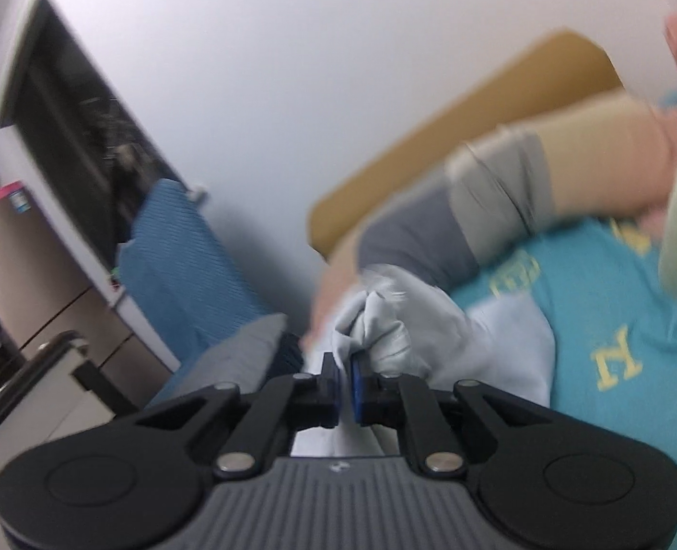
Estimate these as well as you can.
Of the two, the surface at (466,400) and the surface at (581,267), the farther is the surface at (581,267).
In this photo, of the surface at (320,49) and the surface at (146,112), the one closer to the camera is the surface at (320,49).
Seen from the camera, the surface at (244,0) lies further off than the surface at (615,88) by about 23.6cm.
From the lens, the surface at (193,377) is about 94.3cm away.
